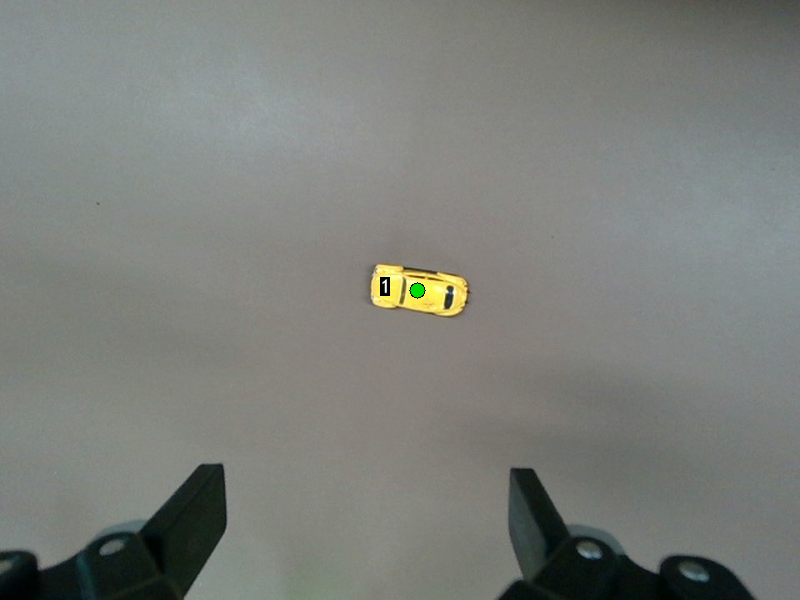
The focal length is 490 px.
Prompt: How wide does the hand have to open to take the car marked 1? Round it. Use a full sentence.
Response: From the image, the width of the car marked 1 is estimated at 4 cm.

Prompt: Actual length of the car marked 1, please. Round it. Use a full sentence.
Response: At full length, the car marked 1 measures close to 11 cm.

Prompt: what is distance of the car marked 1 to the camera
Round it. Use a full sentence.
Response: The car marked 1 lies at roughly 51 cm from the camera.

